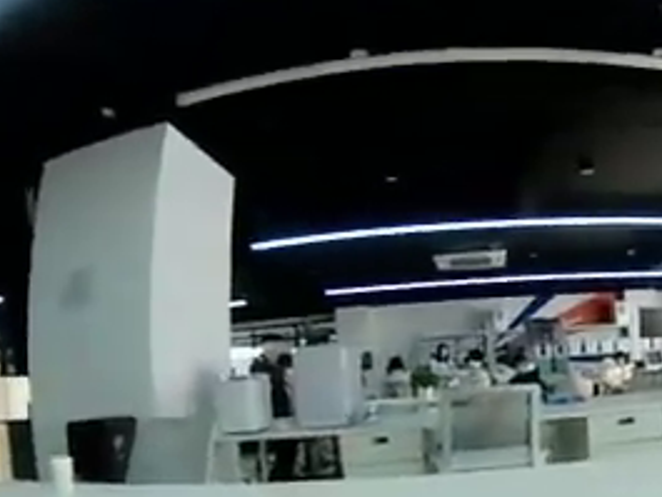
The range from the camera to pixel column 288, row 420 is 274 centimetres.
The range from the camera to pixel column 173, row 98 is 331 centimetres.
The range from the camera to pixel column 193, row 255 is 342 centimetres.
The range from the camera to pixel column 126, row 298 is 293 centimetres.
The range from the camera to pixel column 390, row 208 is 521 centimetres.
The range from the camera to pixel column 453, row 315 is 522 centimetres.
